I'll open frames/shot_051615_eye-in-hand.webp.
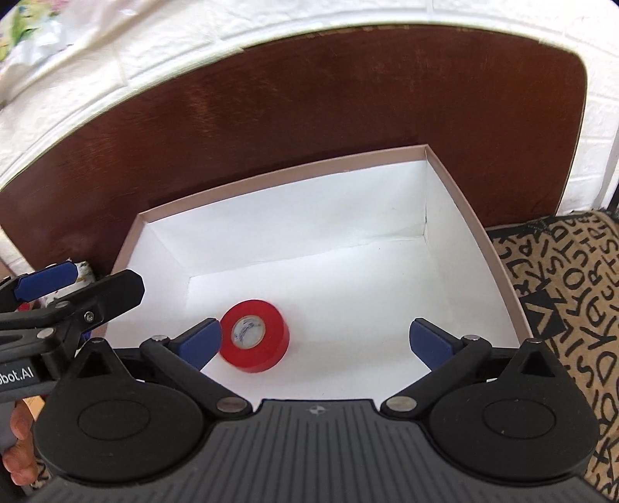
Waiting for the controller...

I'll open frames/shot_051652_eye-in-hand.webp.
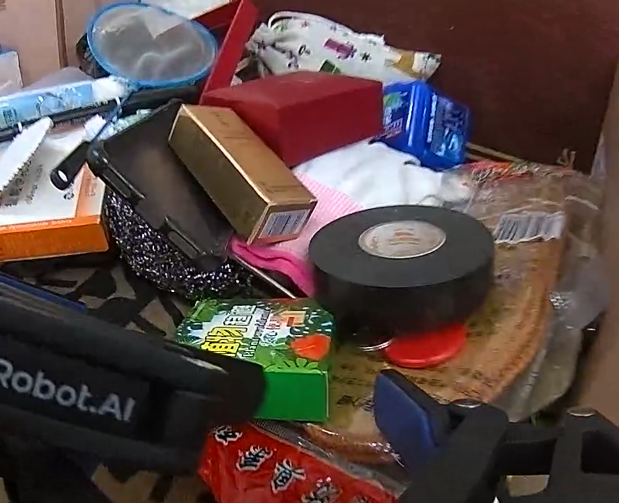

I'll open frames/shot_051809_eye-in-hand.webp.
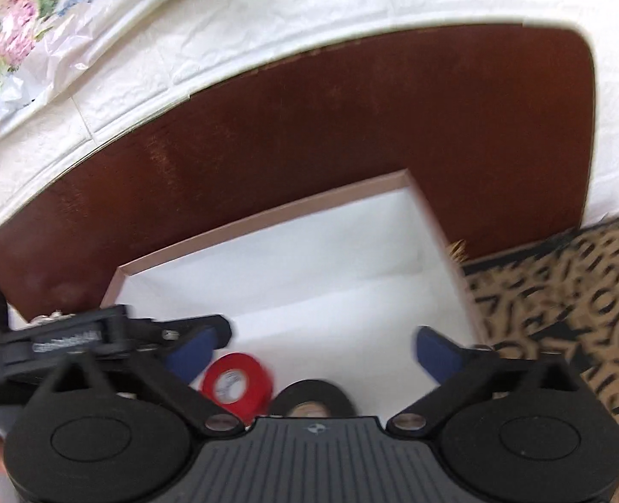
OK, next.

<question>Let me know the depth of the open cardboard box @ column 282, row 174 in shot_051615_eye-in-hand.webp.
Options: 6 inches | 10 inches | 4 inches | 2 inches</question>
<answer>10 inches</answer>
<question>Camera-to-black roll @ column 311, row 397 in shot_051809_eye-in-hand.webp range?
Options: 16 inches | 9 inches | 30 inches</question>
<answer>9 inches</answer>
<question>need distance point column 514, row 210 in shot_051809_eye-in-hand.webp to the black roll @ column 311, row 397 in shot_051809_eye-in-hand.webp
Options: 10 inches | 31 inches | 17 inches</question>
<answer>10 inches</answer>
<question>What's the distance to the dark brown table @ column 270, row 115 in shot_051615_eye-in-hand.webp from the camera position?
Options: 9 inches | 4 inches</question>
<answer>9 inches</answer>
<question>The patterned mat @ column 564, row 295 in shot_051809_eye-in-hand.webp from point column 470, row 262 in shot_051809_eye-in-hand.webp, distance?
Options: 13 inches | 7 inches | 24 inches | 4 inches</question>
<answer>4 inches</answer>
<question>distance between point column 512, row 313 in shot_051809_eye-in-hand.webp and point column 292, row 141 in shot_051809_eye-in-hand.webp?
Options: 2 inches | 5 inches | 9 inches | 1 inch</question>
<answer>9 inches</answer>
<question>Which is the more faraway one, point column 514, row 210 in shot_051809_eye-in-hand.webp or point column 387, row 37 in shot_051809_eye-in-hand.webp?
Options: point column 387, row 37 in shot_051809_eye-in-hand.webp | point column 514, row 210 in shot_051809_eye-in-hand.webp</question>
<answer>point column 514, row 210 in shot_051809_eye-in-hand.webp</answer>
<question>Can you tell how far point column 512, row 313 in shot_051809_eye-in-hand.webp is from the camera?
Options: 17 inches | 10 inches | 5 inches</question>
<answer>10 inches</answer>
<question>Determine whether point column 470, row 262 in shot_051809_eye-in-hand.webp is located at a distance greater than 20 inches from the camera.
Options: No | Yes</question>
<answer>No</answer>
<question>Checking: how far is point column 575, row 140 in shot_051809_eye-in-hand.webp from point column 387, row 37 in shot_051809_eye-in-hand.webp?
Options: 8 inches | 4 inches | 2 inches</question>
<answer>8 inches</answer>
